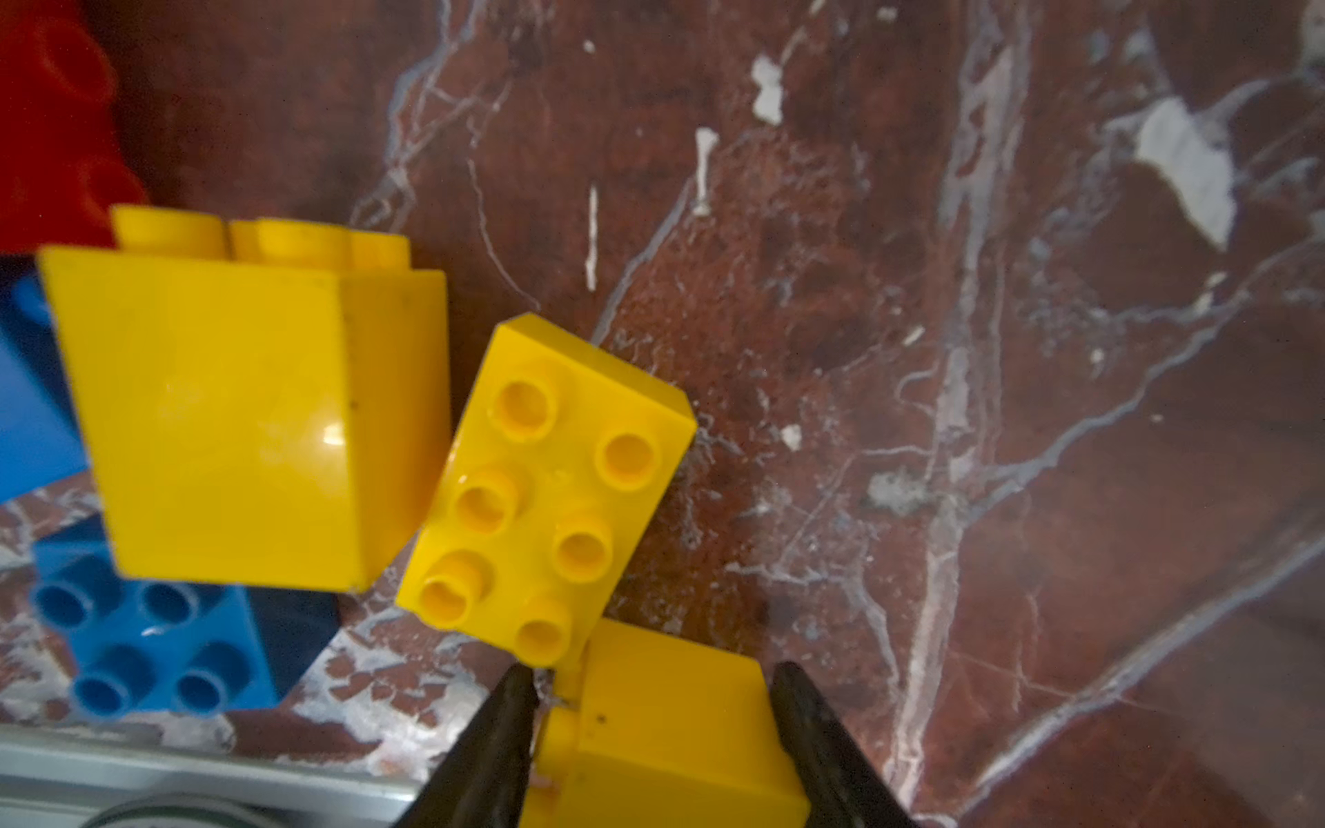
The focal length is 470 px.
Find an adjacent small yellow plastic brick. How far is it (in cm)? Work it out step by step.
Position in the image: (573, 438)
Endpoints: (451, 454), (635, 547)
Apparent size = √((635 − 451)² + (547 − 454)²) = 206 px
True size ≈ 3.1 cm
Distance from the camera = focal length × true size / apparent size = 470 × 3.1 / 206 = 7.1 cm
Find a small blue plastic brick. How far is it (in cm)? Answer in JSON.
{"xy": [186, 648], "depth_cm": 7.9}
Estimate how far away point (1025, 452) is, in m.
0.09
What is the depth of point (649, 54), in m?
0.07
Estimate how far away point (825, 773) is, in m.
0.07
